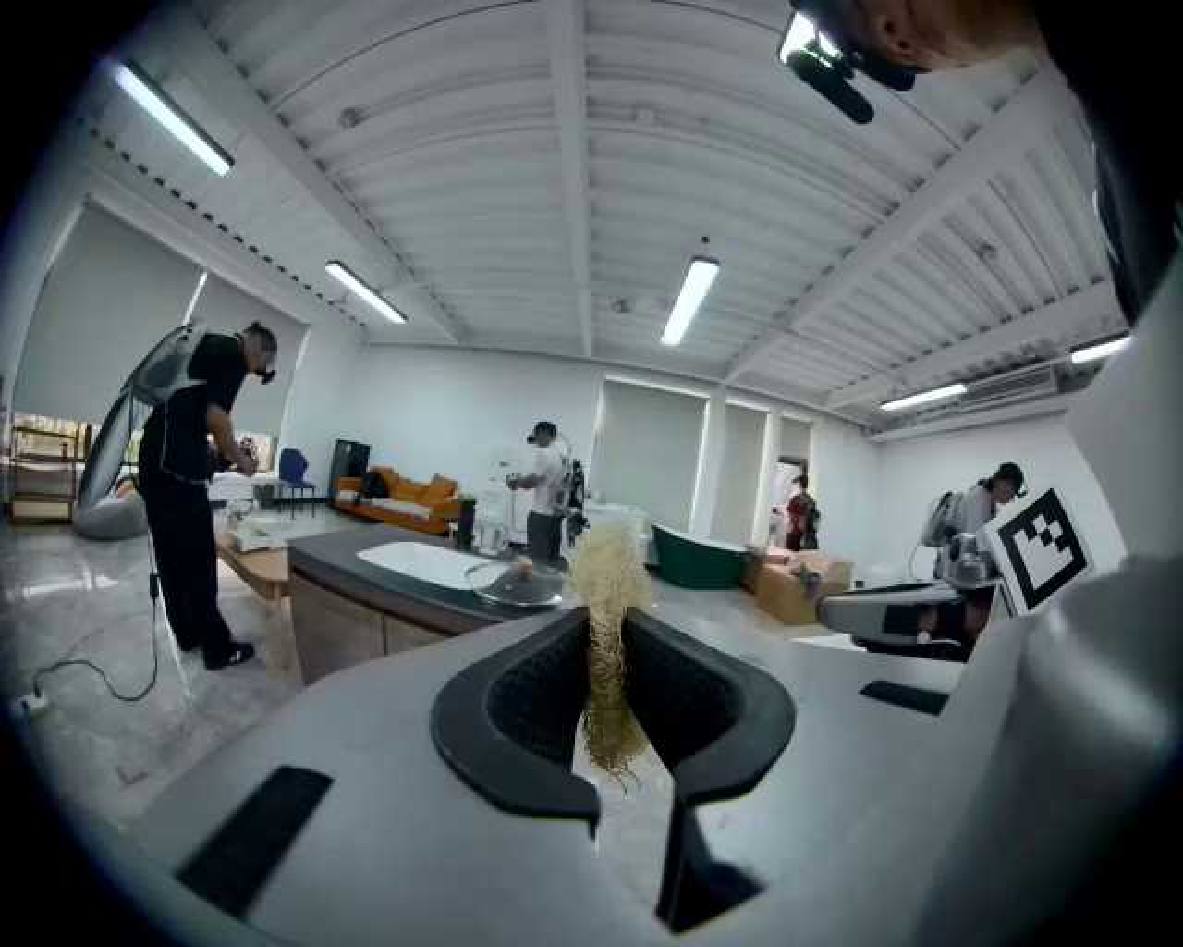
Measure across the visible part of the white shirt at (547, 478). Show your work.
Actual span ≈ 56.4 cm
Opposite edges: (546, 513), (549, 444)
Span in the image = √((549 - 546)² + (513 - 444)²) = 69 px
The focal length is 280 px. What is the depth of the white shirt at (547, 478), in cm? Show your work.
Distance = focal length · actual span / span in the image = 280 · 56.4 / 69 = 228.9 cm
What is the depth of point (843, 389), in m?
3.234
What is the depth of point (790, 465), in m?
4.019
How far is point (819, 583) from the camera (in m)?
2.252
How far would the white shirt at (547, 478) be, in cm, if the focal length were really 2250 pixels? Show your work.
Distance = focal length · actual span / span in the image = 2250 · 56.4 / 69 = 1839.1 cm
